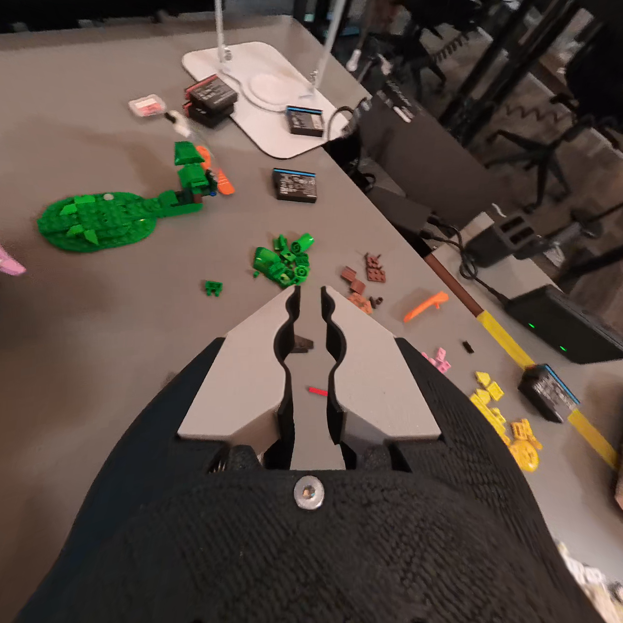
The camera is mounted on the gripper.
How far back from the lens is the surface at (120,93), in inches? Roughly is fine. Just the number.

13

depth check: the surface at (152,404) vs the surface at (434,359), which is farther

surface at (434,359)

what depth is the surface at (470,57) at
[inches] Roughly is fine. Just the number.

89

Depth reading at the surface at (455,218), in inches? Roughly is fine. Just the number.

16

